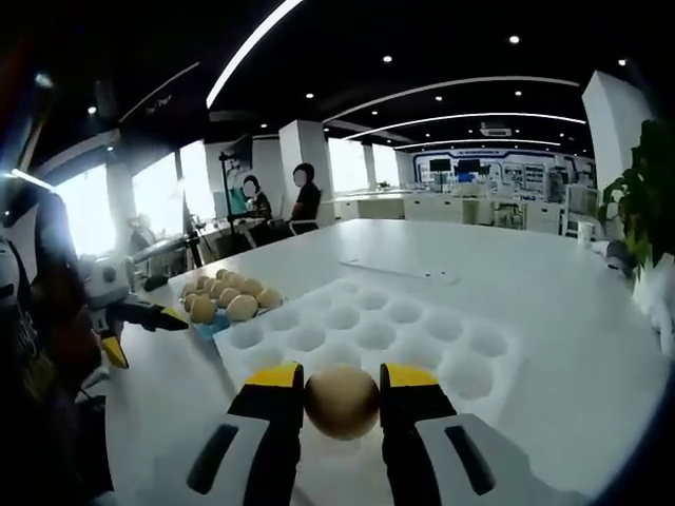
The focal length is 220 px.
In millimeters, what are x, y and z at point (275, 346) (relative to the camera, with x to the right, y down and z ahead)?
(-72, 93, 224)

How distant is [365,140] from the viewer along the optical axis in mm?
6060

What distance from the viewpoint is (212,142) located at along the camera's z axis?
12.661 feet

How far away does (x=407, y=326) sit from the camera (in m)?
0.230

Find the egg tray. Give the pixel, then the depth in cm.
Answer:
(216, 319), 28.6 cm

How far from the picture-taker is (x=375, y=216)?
348.6cm

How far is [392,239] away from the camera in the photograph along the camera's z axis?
0.730 meters

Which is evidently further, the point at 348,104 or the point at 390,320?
the point at 348,104

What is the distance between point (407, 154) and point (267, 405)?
7.523 m

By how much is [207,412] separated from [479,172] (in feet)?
19.612

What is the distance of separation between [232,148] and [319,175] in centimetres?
305.6

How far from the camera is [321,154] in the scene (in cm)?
456.4

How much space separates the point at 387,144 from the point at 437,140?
165.0cm

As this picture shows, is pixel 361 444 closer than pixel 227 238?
Yes

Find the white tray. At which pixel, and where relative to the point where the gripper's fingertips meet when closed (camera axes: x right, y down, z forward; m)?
(444, 364), offset (0.080, 0.036, 0.039)

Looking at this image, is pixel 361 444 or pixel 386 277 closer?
pixel 361 444

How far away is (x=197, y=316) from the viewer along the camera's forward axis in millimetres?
279

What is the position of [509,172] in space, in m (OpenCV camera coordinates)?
(5.257, -2.779, 5.052)

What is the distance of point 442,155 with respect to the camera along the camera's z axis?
621.4 centimetres
